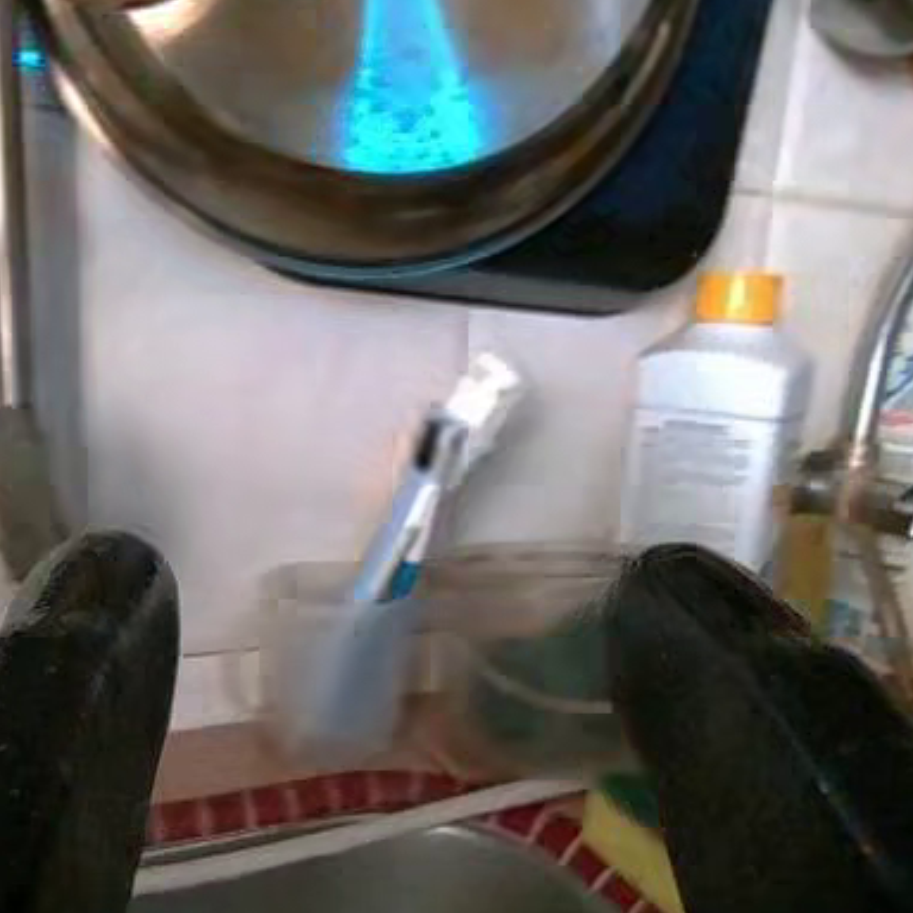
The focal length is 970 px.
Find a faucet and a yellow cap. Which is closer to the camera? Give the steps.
Faucet: pixel (835, 481), depth ~ 56.4 cm
Yellow cap: pixel (740, 298), depth ~ 45.0 cm
Compare the depths: 45.0 < 56.4
Closer: yellow cap
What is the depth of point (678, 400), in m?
0.452
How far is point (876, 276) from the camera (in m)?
0.578
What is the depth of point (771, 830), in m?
0.072
